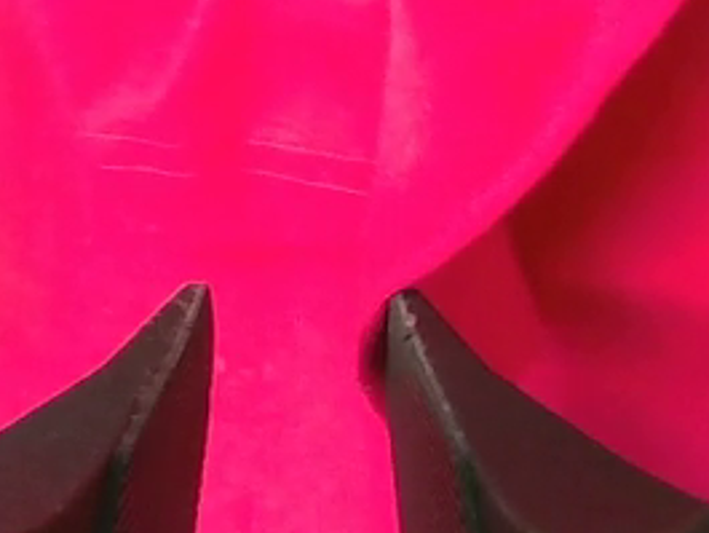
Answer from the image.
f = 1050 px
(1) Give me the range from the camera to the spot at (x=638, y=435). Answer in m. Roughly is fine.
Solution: 0.17 meters
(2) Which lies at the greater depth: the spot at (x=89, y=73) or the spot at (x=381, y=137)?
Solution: the spot at (x=89, y=73)
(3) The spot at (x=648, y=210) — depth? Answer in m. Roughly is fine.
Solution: 0.17 meters
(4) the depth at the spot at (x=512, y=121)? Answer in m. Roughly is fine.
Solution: 0.16 meters
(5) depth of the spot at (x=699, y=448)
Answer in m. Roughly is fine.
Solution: 0.17 meters
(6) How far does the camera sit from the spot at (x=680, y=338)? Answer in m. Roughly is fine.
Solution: 0.17 meters
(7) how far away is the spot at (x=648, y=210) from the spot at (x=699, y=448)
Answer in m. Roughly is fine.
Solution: 0.04 meters
